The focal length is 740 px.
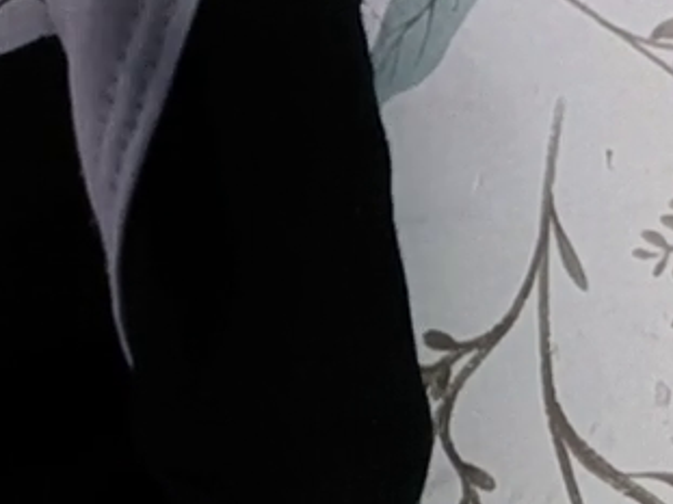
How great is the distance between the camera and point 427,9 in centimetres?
10.5

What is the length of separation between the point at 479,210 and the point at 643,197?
0.025 metres

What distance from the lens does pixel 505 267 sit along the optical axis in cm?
10.3

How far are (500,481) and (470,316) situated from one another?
0.98 inches

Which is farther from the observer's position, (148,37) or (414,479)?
(414,479)

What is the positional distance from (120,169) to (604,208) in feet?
0.219

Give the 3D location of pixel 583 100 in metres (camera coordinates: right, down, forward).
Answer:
(0.036, -0.022, 0.102)

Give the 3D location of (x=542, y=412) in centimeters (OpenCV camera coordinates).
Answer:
(3.0, 2.3, 10.2)

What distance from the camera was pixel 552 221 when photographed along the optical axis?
103mm

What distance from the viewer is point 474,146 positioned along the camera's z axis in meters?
0.104

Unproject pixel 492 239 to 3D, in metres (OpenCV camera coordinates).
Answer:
(0.022, -0.002, 0.104)

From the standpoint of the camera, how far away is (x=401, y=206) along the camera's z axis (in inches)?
4.14

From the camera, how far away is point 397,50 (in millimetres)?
105

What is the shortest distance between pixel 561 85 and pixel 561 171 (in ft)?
0.042

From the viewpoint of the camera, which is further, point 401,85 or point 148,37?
point 401,85

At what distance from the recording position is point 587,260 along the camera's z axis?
102 mm

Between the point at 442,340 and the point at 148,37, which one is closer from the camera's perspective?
the point at 148,37

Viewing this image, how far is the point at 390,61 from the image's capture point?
0.346 feet

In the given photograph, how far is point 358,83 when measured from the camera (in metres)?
0.097

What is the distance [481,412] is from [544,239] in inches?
1.04

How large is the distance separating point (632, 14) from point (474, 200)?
38 millimetres
